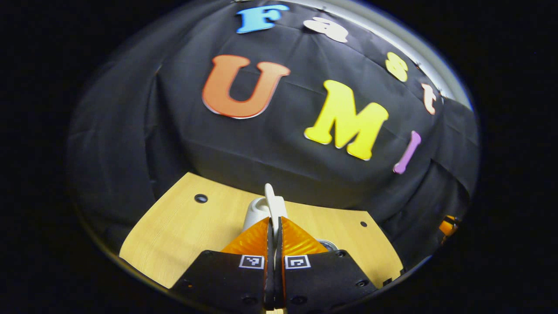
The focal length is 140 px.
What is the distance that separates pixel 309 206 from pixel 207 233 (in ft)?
1.538

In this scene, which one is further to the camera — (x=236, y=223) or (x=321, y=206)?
(x=321, y=206)

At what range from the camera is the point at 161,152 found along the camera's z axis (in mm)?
457

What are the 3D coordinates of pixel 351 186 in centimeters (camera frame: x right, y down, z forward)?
(33.7, 14.4, 56.7)

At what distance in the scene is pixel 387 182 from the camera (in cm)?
57.0

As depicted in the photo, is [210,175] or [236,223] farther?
[210,175]

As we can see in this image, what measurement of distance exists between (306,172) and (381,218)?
0.777 m

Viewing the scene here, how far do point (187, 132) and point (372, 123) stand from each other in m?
0.739

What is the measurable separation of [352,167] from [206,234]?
60.8 centimetres

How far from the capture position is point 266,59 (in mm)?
364

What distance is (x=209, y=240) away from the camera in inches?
11.67

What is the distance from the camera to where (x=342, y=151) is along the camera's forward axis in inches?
19.75

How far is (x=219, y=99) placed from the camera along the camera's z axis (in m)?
0.411

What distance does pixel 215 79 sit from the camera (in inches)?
14.98

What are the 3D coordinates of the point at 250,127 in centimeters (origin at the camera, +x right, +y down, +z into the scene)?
(-9.8, -12.0, 45.8)

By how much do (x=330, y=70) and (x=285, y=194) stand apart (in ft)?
1.942

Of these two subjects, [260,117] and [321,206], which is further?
[321,206]

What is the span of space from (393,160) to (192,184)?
947mm

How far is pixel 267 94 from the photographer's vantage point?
0.418m

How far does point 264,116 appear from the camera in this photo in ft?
1.460

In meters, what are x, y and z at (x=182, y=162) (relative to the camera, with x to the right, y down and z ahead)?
(-0.422, 0.019, 0.498)
